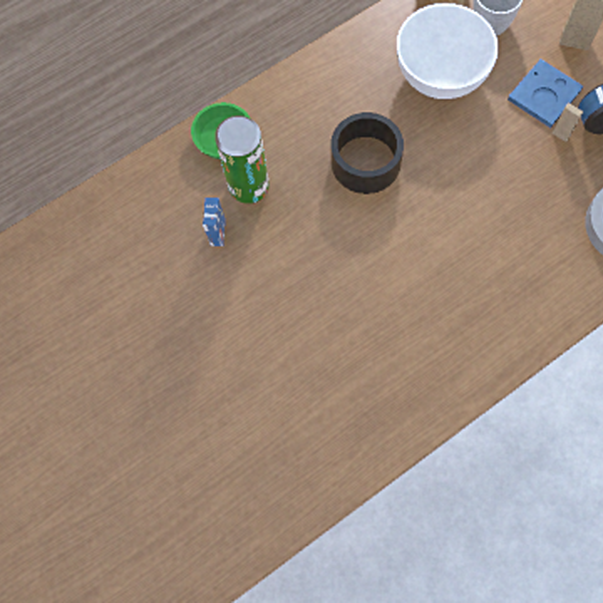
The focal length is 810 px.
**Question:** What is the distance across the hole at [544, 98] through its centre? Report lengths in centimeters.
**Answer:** 3.5

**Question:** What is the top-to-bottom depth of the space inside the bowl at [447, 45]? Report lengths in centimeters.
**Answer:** 5.9

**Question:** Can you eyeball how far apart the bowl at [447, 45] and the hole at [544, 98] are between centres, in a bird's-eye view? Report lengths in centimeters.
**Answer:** 14.3

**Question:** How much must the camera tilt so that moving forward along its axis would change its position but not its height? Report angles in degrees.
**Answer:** 71

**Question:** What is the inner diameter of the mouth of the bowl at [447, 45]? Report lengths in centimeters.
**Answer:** 12.5

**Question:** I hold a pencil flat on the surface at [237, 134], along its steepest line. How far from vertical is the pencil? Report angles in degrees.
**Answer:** 90

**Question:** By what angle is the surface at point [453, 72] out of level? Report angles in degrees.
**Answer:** 0

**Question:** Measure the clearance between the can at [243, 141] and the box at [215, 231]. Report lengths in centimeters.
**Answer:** 2.9

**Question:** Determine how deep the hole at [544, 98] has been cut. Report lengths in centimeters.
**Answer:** 0.3

